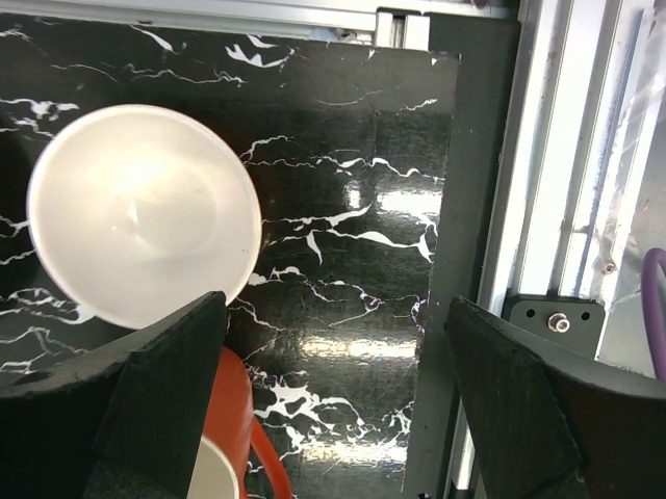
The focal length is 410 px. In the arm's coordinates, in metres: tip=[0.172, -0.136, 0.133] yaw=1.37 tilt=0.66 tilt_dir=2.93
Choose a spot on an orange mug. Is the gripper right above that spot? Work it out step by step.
Orange mug: pixel (232, 428)
Where the gripper would land: (333, 243)
Error right in the image ~ -0.054 m
Error up in the image ~ -0.082 m
Image right, in the arm's axes = (cos(yaw), sin(yaw)) = (cos(1.37), sin(1.37)) = (0.199, 0.980)
Image up, in the arm's axes = (-sin(yaw), cos(yaw)) = (-0.980, 0.199)
Move = error right * image right + error up * image up = -0.054 * (0.199, 0.980) + (-0.082) * (-0.980, 0.199) = (0.070, -0.069) m
Goal = tip + move = (0.172, -0.136) + (0.070, -0.069) = (0.242, -0.205) m
Length of the move = sqrt(0.070**2 + (-0.069)**2) = 0.098 m
Lined up (within 0.02 m)? 0.098 >= 0.02, so no
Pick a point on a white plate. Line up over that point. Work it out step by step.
White plate: pixel (144, 213)
Where the gripper would land: (333, 243)
Error right in the image ~ -0.118 m
Error up in the image ~ 0.023 m
Image right, in the arm's axes = (cos(yaw), sin(yaw)) = (cos(1.37), sin(1.37)) = (0.199, 0.980)
Image up, in the arm's axes = (-sin(yaw), cos(yaw)) = (-0.980, 0.199)
Move = error right * image right + error up * image up = -0.118 * (0.199, 0.980) + 0.023 * (-0.980, 0.199) = (-0.046, -0.111) m
Goal = tip + move = (0.172, -0.136) + (-0.046, -0.111) = (0.126, -0.247) m
Length of the move = sqrt((-0.046)**2 + (-0.111)**2) = 0.120 m
Lined up already (within 0.02 m)? 0.120 >= 0.02, so no
